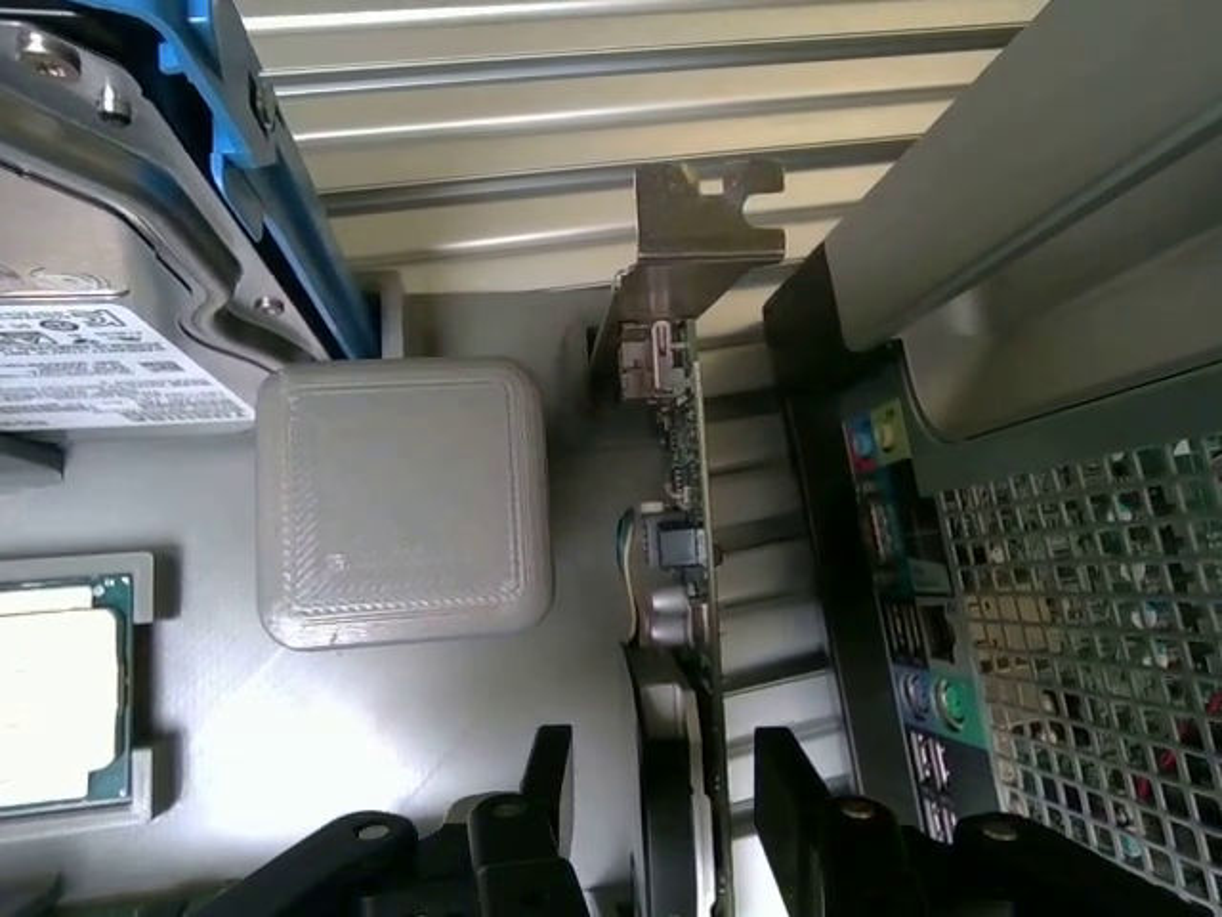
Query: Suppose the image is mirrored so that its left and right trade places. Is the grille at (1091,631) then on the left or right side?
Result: left
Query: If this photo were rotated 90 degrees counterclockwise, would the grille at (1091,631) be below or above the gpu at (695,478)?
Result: above
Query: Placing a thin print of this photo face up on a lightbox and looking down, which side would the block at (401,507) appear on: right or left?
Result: left
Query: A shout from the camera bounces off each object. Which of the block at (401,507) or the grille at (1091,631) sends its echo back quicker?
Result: the block
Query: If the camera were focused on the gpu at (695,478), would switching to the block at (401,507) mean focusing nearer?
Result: yes
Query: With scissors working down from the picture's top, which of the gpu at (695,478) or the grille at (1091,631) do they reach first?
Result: the gpu
